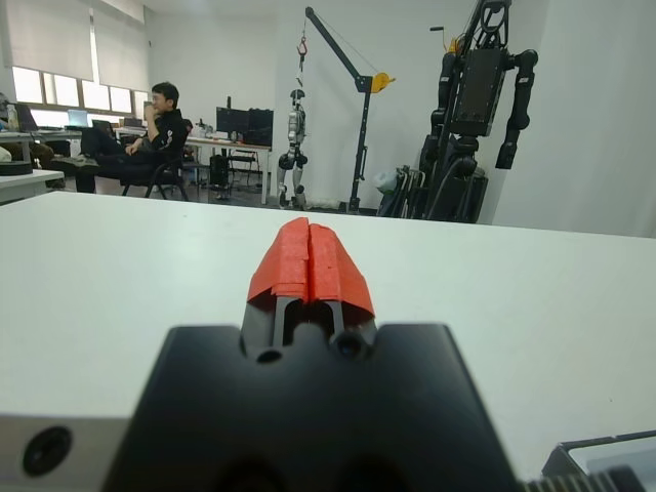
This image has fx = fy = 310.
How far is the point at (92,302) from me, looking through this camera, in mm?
258 mm
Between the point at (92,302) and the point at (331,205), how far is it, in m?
2.504 m
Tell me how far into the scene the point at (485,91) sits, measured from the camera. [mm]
1234 mm
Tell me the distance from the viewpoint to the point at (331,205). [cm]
268.4 cm
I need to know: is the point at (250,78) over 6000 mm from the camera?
no
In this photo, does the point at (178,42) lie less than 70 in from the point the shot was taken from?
no
